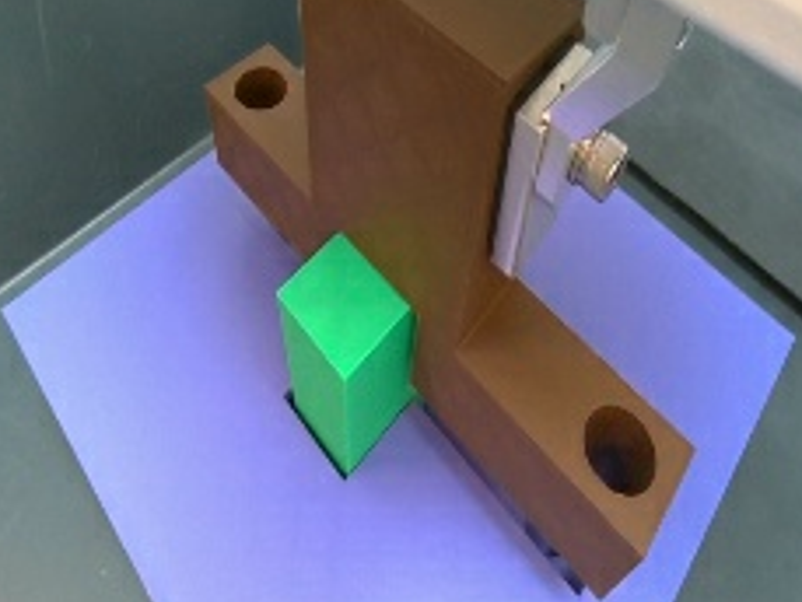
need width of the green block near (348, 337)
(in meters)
About 0.058 meters.
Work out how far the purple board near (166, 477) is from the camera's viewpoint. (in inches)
About 7.3 inches.
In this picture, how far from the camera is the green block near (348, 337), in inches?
About 6.1 inches.
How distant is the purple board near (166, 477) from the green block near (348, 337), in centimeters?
About 8.2 centimeters.
